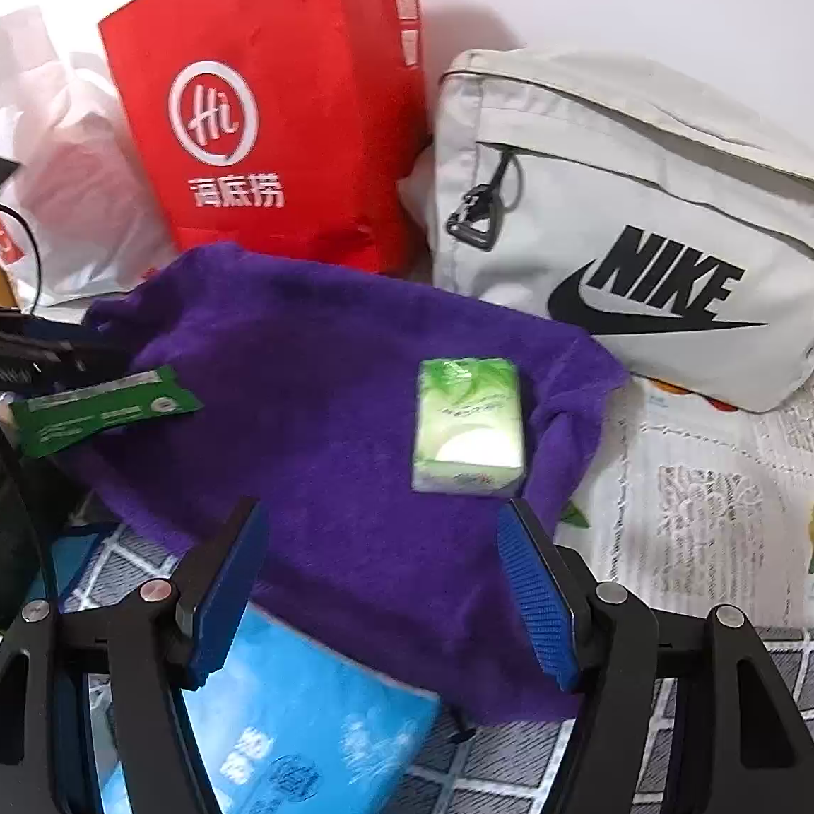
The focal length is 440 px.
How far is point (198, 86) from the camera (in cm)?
22.8
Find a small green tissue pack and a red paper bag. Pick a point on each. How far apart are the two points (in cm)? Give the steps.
Small green tissue pack: pixel (470, 427), depth ≈ 21.1 cm
Red paper bag: pixel (266, 73), depth ≈ 20.9 cm
Offset across the image ≈ 24.4 cm
Depth offset = 21.1 - 20.9 = 0.2 cm
Total distance = √(offset across the image² + depth offset²) = √(24.4² + 0.2²) = 24.4 cm
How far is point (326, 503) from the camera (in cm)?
22.0
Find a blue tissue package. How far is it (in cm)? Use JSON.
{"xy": [305, 737], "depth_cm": 10.3}
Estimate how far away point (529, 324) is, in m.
0.251
